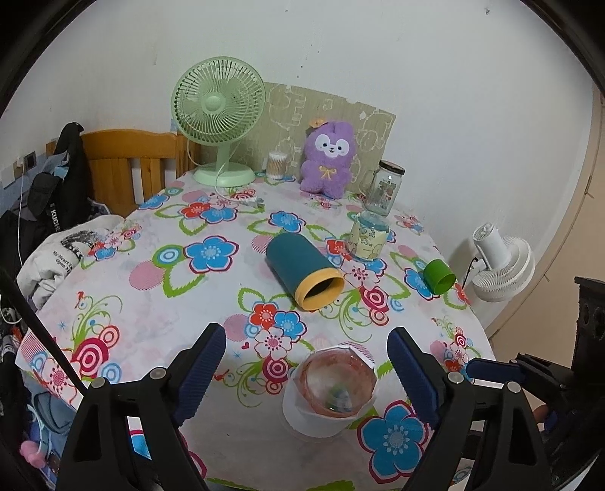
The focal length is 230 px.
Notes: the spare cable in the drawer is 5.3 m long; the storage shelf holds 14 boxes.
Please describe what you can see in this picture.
A gripper reaches over a table with a flowery cloth that holds a fan, a purple plush toy, a glass jar, and several cups and containers, with a white wall behind.
between the spot at (357,318) and the purple plush at pixel (329,161) which is further from camera
purple plush at pixel (329,161)
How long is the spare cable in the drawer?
The spare cable is 5.3 m long.
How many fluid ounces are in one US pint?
16 fluid ounces
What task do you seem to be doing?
Handling cups on a table
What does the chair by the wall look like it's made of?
It looks like it's made of wood.
Estimate how far the green fan at pixel (219,113) lies from the purple plush at pixel (329,161) in the physical scene. In centimeters, please. Roughly is fine. Number only.
30
